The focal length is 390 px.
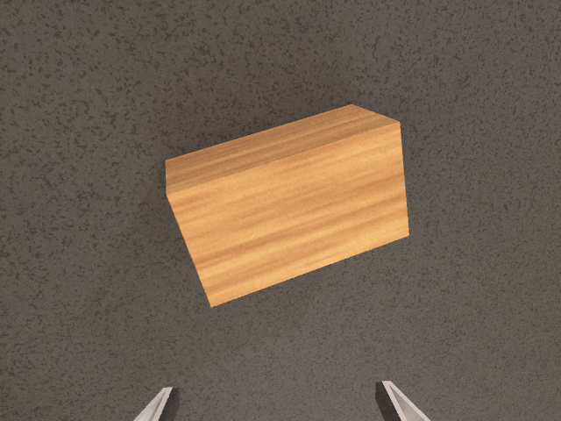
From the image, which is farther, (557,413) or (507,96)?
(557,413)

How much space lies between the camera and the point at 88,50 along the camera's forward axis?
0.496ft

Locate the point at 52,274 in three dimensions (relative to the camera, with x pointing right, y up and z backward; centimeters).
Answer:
(-10.7, -3.0, -18.3)

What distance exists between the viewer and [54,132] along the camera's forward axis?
0.159 metres

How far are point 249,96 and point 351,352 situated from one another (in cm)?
17.7

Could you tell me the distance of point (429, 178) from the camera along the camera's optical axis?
0.718 feet

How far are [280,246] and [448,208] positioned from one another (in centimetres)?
12.4

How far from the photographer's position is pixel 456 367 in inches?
11.60

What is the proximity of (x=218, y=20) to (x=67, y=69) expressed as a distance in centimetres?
6.2

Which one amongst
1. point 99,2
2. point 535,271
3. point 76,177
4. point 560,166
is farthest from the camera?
point 535,271

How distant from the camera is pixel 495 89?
207 mm

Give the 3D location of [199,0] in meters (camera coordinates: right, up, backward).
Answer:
(-0.032, 0.083, -0.155)

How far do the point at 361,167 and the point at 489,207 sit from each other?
130 mm

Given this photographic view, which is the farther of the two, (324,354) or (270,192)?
(324,354)

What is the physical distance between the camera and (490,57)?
0.653ft

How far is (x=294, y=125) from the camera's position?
0.583 feet

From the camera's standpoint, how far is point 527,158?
0.232 meters
